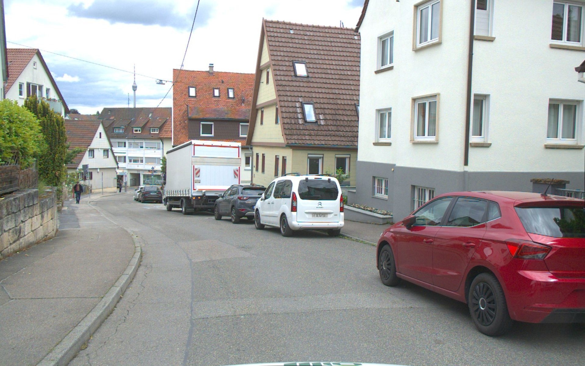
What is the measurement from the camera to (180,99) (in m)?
46.5

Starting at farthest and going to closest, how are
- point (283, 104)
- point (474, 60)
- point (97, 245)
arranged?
point (283, 104) > point (474, 60) > point (97, 245)

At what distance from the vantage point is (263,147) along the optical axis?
31163mm

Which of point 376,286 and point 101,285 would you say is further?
point 376,286

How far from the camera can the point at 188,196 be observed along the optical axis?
24975mm

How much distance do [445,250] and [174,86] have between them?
44.4 meters

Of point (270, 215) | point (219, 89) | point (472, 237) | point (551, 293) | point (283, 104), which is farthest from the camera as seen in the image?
point (219, 89)

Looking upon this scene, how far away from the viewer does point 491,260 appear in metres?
5.07

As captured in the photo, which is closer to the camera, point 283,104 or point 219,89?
point 283,104

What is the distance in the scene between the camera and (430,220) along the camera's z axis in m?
6.56

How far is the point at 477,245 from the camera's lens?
5335mm

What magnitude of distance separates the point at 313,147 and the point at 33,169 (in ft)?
47.1

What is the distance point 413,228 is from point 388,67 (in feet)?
46.6

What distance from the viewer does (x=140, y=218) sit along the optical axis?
24487 mm

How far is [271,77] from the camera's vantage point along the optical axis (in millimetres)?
28480

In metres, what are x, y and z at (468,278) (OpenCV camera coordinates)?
(1.91, 1.05, 5.49)

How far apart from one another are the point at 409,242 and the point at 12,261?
23.3ft

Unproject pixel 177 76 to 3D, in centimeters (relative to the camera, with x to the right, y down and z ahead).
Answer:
(-1169, -966, 4803)

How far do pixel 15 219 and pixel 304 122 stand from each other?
17.5 metres

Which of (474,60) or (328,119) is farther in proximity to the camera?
(328,119)

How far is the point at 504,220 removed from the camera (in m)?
5.15

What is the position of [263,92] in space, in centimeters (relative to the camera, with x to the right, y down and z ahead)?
(-206, -511, 3015)

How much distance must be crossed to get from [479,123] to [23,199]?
39.4ft
